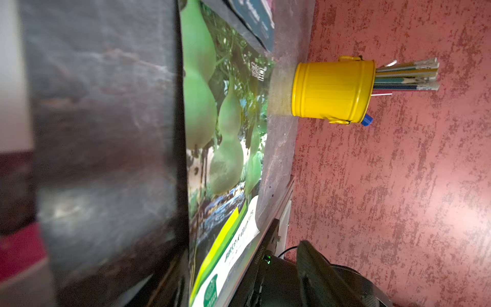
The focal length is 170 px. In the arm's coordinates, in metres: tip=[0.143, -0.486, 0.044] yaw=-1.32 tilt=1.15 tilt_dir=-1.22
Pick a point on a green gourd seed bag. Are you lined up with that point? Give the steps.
Green gourd seed bag: at (213, 133)
Where the gripper would land if lowered straight down: (203, 233)
Error right in the picture ≈ 0.017 m
Error up in the picture ≈ 0.054 m
Picture right, in the arm's axes = (cos(yaw), sin(yaw)) = (cos(-1.32), sin(-1.32)) = (0.248, -0.969)
Picture up, in the arm's axes = (-sin(yaw), cos(yaw)) = (0.969, 0.248)
Move = error right · picture right + error up · picture up = 0.017 · (0.248, -0.969) + 0.054 · (0.969, 0.248) = (0.057, -0.003) m
New position = tip + move = (0.143, -0.486) + (0.057, -0.003) = (0.200, -0.489) m
Distance to move = √(0.057² + (-0.003)²) = 0.057 m
Lined up (within 0.02 m)? 0.057 ≥ 0.02, so no
